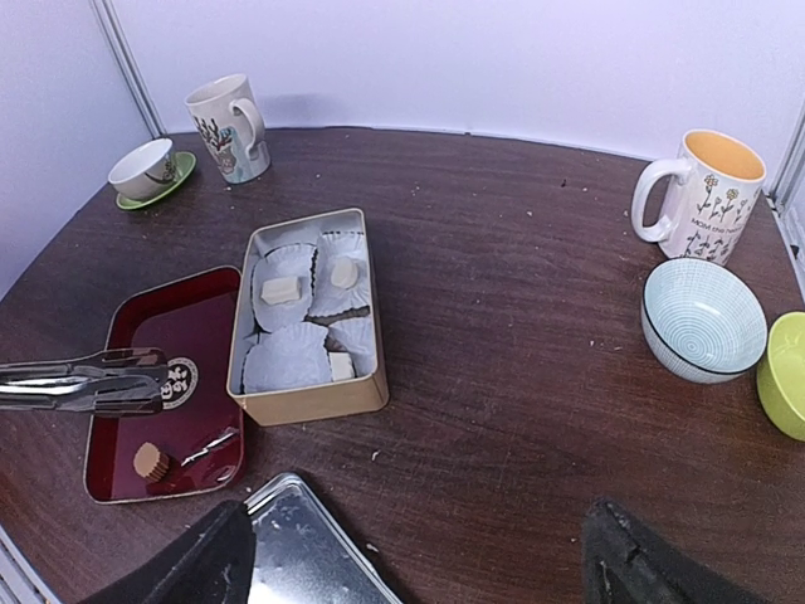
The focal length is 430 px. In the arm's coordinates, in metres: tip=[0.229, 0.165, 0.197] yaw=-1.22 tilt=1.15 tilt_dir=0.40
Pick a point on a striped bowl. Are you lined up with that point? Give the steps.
Striped bowl: pixel (702, 317)
Spot straight below the gripper: (451, 580)
Offset right in the picture ≈ 0.231 m
Offset up in the picture ≈ 0.171 m
Picture right, in the arm's axes = (cos(yaw), sin(yaw)) = (cos(-1.22), sin(-1.22)) = (0.344, -0.939)
Picture up, in the arm's axes = (-sin(yaw), cos(yaw)) = (0.939, 0.344)
Move = offset right · picture right + offset up · picture up = 0.231 · (0.344, -0.939) + 0.171 · (0.939, 0.344) = (0.240, -0.158) m
Goal = tip + move = (0.229, 0.165) + (0.240, -0.158) = (0.469, 0.007) m
Distance to move = √(0.240² + (-0.158)²) = 0.287 m
Lined up (within 0.02 m)? 0.287 ≥ 0.02, so no
